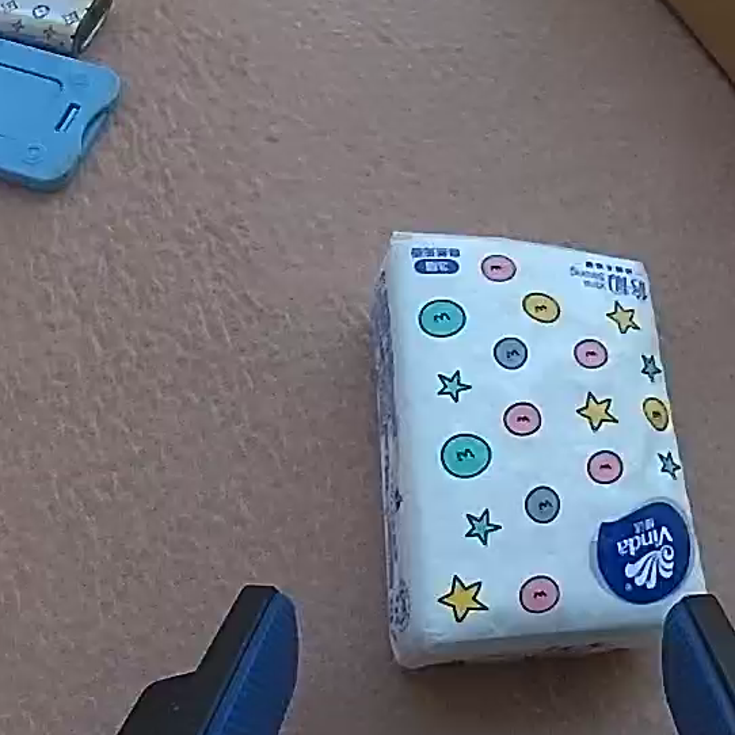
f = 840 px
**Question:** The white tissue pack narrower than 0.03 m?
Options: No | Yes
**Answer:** No

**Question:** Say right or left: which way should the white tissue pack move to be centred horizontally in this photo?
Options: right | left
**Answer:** left

